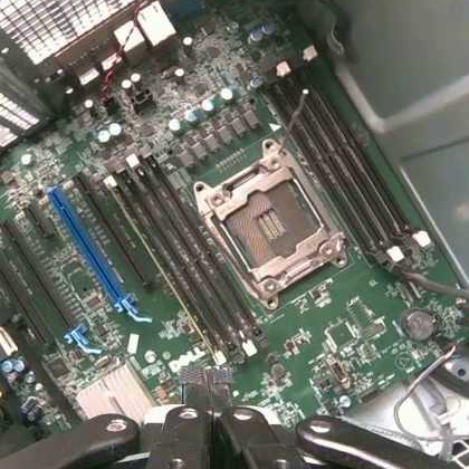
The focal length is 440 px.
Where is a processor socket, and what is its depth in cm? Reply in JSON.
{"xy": [274, 228], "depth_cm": 30.8}
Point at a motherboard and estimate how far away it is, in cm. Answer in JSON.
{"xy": [212, 213], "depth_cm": 30.9}
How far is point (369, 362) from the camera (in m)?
0.312
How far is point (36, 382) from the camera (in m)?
0.321
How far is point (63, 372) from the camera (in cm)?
31.7
